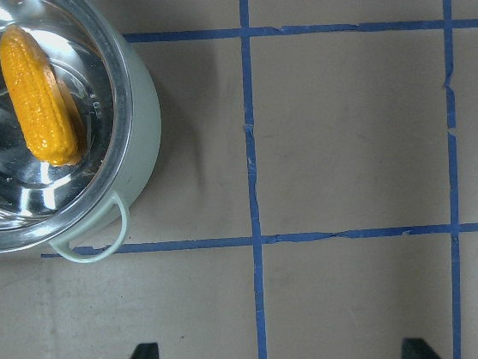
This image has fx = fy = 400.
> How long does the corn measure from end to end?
0.138 metres.
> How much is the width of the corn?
0.056 metres.
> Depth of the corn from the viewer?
0.367 metres.
